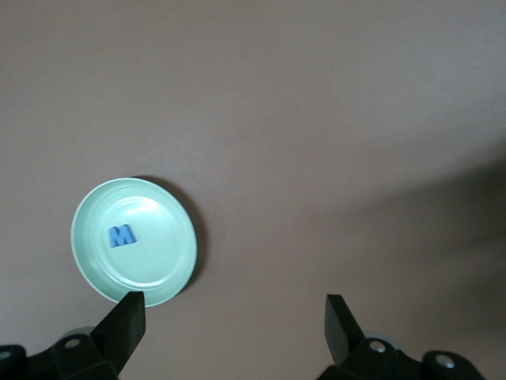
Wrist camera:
* **the mint green plate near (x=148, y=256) separation from fingertips:** 350 mm
